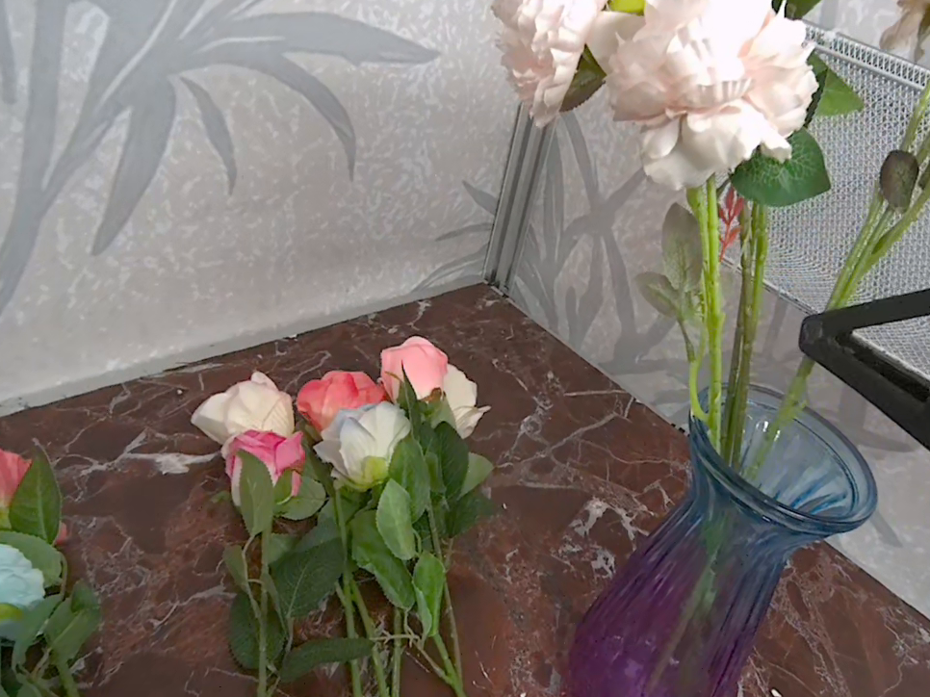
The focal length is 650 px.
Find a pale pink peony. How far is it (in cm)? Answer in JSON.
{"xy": [712, 80], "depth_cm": 21.5}
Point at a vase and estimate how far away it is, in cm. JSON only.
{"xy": [667, 630], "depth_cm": 37.4}
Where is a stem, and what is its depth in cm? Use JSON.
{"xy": [64, 670], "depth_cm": 35.6}
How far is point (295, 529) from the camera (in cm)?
47.9
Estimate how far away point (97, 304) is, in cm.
53.3
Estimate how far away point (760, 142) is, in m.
0.23
